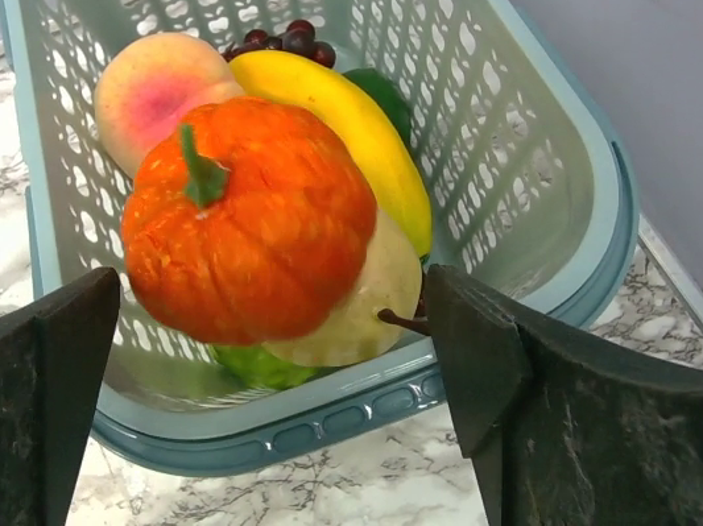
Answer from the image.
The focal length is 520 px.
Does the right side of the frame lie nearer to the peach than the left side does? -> no
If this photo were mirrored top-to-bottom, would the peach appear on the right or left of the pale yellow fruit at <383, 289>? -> left
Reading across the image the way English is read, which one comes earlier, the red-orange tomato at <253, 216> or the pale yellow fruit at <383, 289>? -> the red-orange tomato
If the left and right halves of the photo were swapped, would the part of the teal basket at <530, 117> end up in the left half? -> yes
